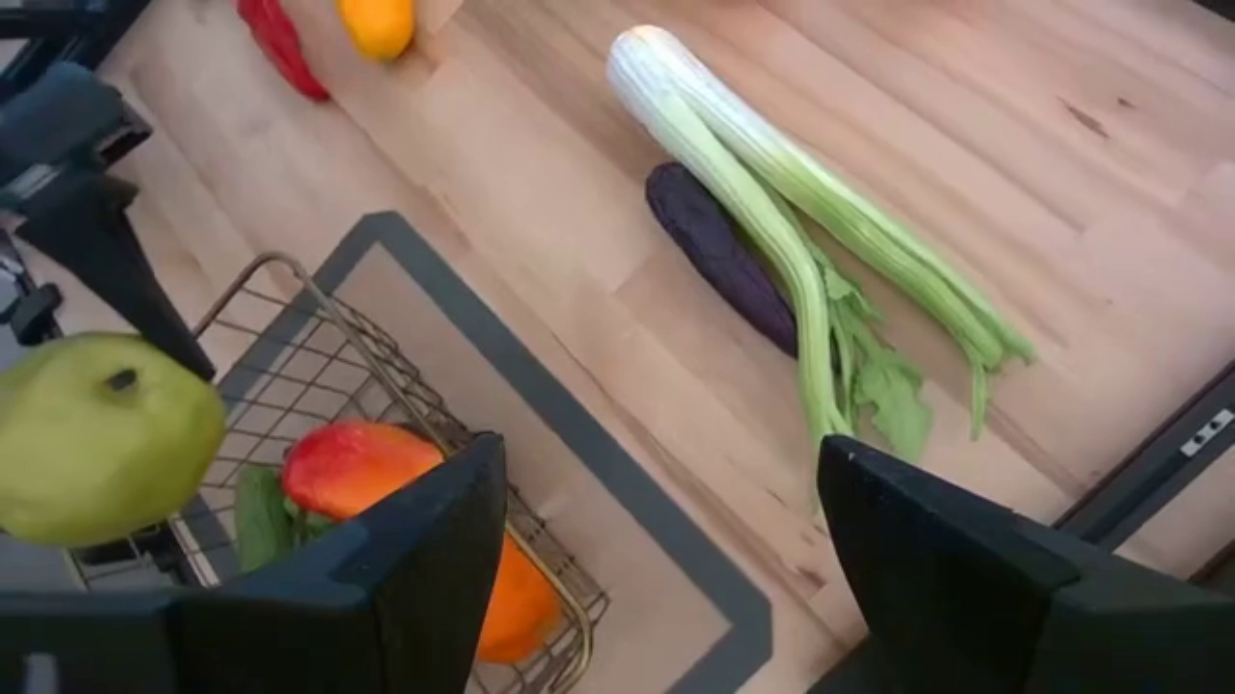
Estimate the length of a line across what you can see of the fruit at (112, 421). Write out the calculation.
Real size ≈ 7.4 cm
Edge pixels: (112, 332), (112, 540)
Size in pixels = 540 - 332 = 208 px
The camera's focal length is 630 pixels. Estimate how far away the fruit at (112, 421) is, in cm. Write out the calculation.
Depth = focal length × real size / size in pixels = 630 × 7.4 / 208 = 22.4 cm
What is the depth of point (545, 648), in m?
0.39
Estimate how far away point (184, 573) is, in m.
0.48
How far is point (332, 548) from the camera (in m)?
0.07
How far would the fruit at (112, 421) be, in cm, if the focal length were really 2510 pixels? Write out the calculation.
Depth = focal length × real size / size in pixels = 2510 × 7.4 / 208 = 89.3 cm
